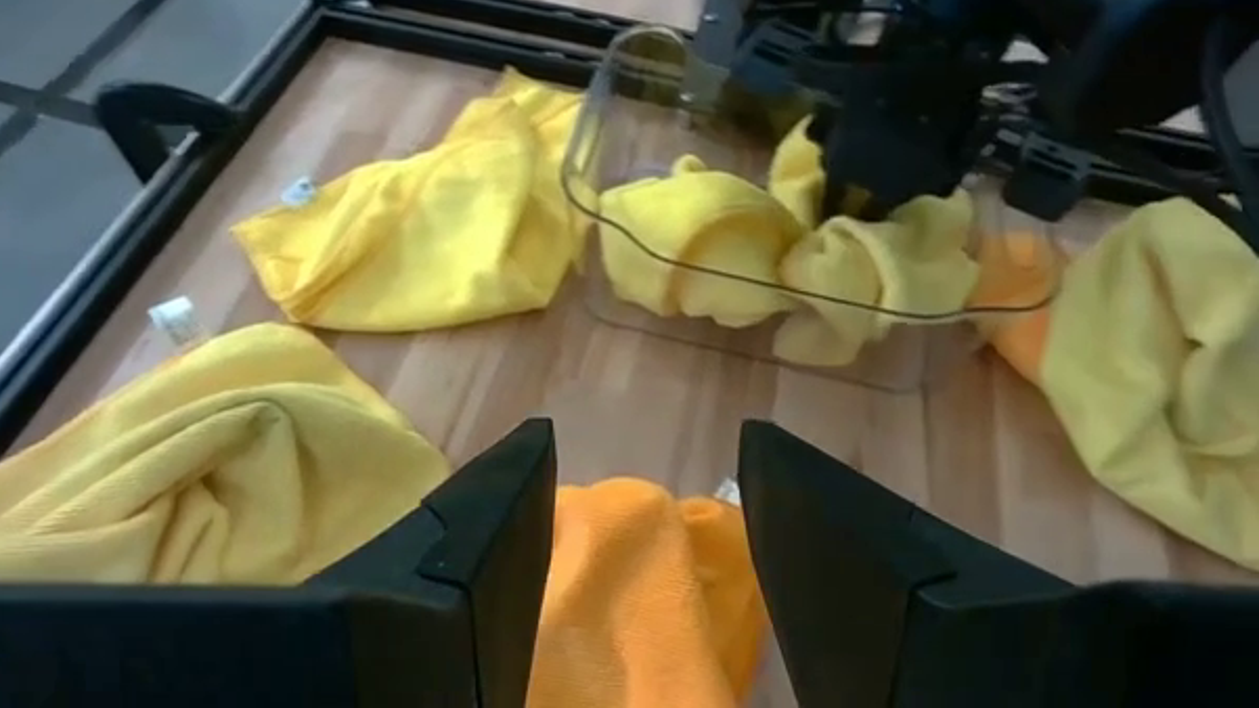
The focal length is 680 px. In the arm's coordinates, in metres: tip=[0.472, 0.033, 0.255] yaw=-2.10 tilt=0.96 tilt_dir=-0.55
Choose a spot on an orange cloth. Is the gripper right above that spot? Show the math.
Orange cloth: at (652, 631)
Spot straight below the gripper: (610, 670)
Gap right in the picture ≈ 0.017 m
Gap up in the picture ≈ 0.013 m
Picture right, in the arm's axes = (cos(yaw), sin(yaw)) = (cos(-2.10), sin(-2.10)) = (-0.505, -0.863)
Picture up, in the arm's axes = (-sin(yaw), cos(yaw)) = (0.863, -0.505)
Move = gap right × picture right + gap up × picture up = 0.017 × (-0.505, -0.863) + 0.013 × (0.863, -0.505) = (0.003, -0.021) m
New position = tip + move = (0.472, 0.033) + (0.003, -0.021) = (0.475, 0.012) m
Distance to move = √(0.003² + (-0.021)²) = 0.021 m
Lined up (within 0.02 m)? 0.021 ≥ 0.02, so no
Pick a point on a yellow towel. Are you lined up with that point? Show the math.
Yellow towel: at (428, 244)
Spot straight below the gripper: (610, 670)
Gap right in the picture ≈ -0.110 m
Gap up in the picture ≈ 0.250 m
Picture right, in the arm's axes = (cos(yaw), sin(yaw)) = (cos(-2.10), sin(-2.10)) = (-0.505, -0.863)
Picture up, in the arm's axes = (-sin(yaw), cos(yaw)) = (0.863, -0.505)
Move = gap right × picture right + gap up × picture up = -0.110 × (-0.505, -0.863) + 0.250 × (0.863, -0.505) = (0.271, -0.031) m
New position = tip + move = (0.472, 0.033) + (0.271, -0.031) = (0.743, 0.002) m
Distance to move = √(0.271² + (-0.031)²) = 0.273 m
Lined up (within 0.02 m)? 0.273 ≥ 0.02, so no
